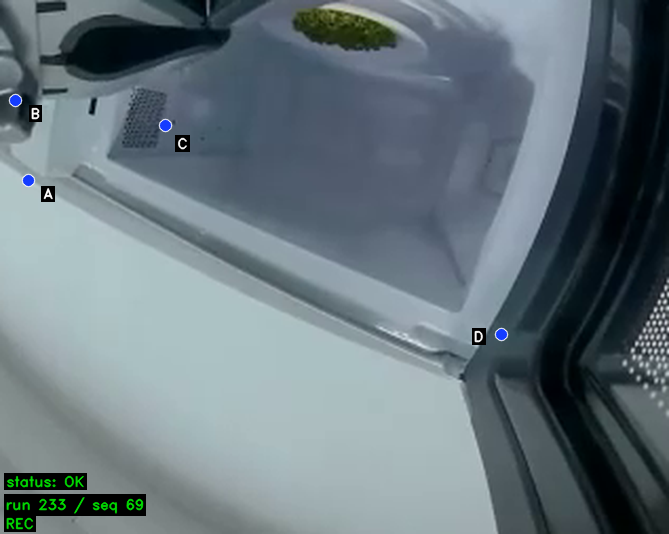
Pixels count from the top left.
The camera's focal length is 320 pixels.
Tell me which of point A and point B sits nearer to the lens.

Point B

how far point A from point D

173.8 centimeters

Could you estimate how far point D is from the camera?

15.9 centimeters

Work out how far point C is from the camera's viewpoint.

25.4 centimeters

